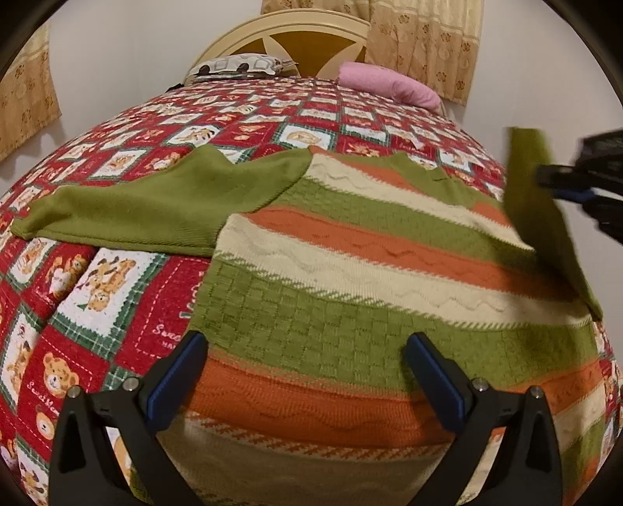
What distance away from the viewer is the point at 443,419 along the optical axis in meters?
0.06

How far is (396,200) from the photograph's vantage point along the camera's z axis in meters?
0.21

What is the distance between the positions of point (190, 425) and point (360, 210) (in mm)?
183

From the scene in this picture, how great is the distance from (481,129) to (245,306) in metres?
2.09

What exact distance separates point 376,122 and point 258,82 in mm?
749

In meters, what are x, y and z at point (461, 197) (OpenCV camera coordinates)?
(0.203, -0.088, 0.250)

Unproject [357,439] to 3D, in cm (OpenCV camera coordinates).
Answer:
(2.1, 6.9, 7.4)

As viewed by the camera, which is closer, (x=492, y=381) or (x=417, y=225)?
(x=492, y=381)

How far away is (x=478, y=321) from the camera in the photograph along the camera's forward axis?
0.400 ft

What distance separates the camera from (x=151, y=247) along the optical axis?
0.14 metres

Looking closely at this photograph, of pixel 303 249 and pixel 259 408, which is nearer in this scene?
pixel 259 408

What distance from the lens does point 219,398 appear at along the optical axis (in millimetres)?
80

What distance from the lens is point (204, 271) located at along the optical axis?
139 mm

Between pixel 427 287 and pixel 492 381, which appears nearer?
pixel 492 381

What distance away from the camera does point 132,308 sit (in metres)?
0.11

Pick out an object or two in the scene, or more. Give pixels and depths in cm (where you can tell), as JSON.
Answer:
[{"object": "patterned grey pillow", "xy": [241, 64], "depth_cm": 94.4}, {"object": "small knitted sweater", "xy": [350, 280], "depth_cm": 13.1}, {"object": "pink pillow", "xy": [389, 83], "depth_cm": 83.0}, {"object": "cream headboard", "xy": [288, 27]}, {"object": "red patchwork quilt", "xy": [129, 288], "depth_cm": 12.3}]

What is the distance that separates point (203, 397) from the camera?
80 mm

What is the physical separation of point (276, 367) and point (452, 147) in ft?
2.06
